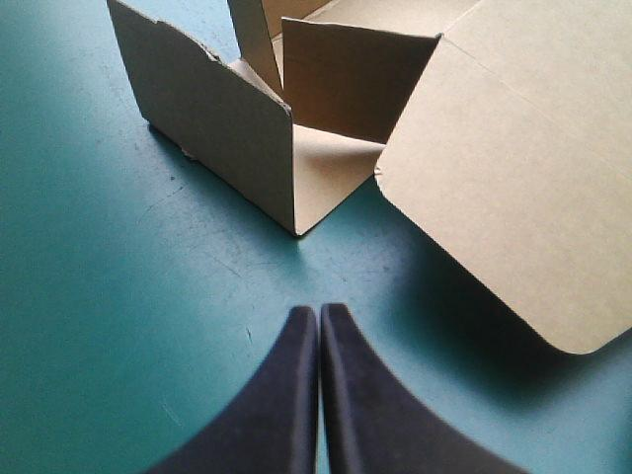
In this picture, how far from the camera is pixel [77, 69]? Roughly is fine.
42 centimeters
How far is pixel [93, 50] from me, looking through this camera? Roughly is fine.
43 centimeters
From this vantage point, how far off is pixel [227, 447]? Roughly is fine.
6 centimeters
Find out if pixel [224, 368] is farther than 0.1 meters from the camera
Yep
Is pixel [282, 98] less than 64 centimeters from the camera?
Yep
